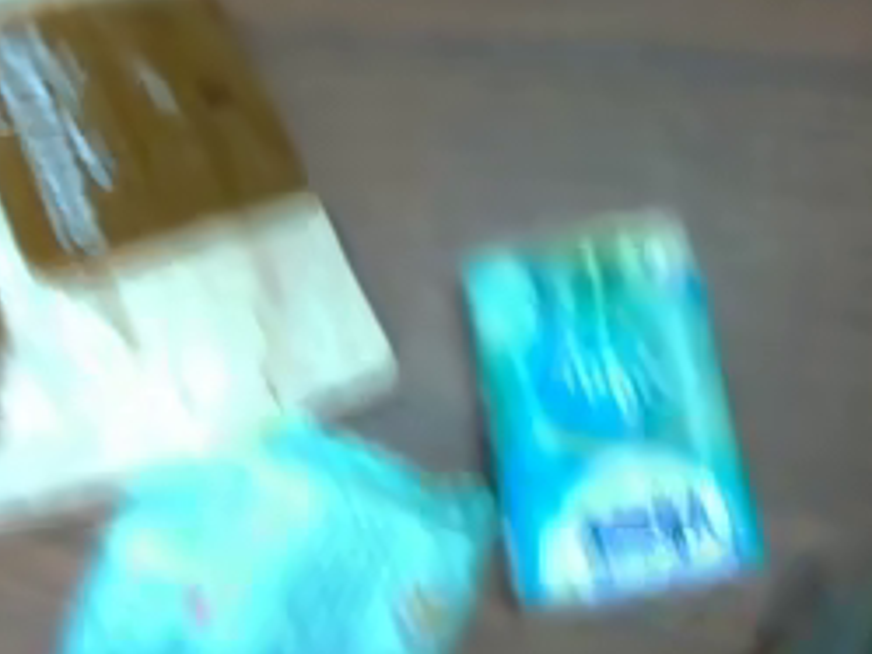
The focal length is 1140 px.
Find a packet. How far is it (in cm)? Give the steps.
Position in the image: (625, 501)
Endpoints: (576, 232), (644, 593)
Apparent size = sqrt((644 - 576)^2 + (593 - 232)^2) = 367 px
Actual size: about 7.6 cm
Depth = focal length * actual size / apparent size = 1140 * 7.6 / 367 = 23.6 cm
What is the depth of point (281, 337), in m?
0.24
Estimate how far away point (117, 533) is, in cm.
23.8
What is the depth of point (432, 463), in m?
0.26
